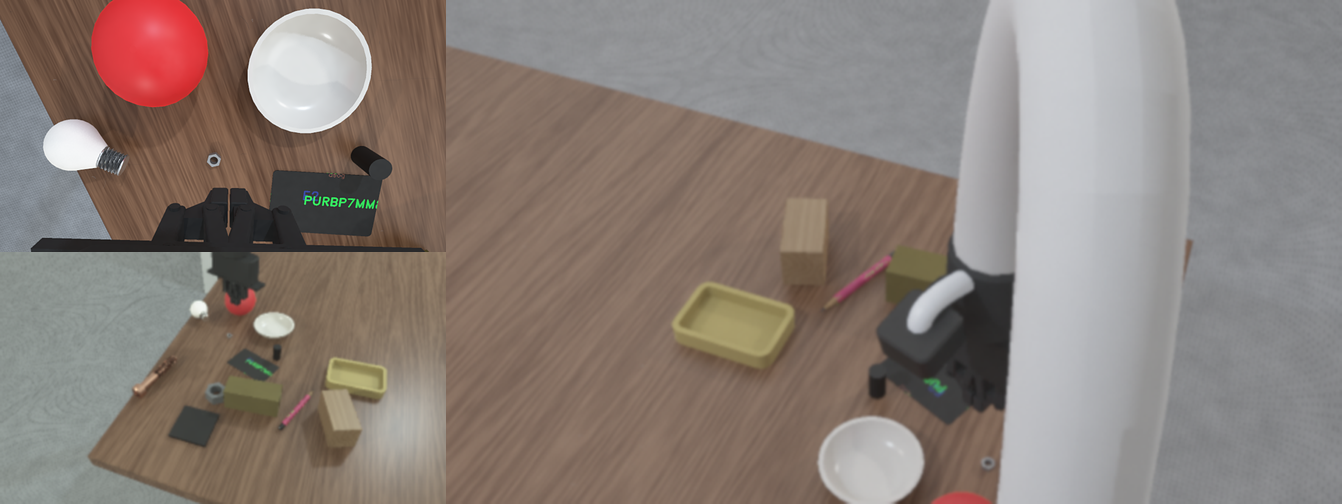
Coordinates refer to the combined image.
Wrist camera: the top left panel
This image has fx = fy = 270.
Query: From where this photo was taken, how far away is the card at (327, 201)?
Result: 8.6 in
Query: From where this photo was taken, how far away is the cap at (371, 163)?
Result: 7.1 in
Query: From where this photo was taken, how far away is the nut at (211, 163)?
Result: 8.3 in
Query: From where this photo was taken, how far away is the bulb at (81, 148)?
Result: 7.1 in
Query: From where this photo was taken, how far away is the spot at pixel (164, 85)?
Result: 5.6 in
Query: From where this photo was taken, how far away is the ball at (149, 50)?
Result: 5.2 in
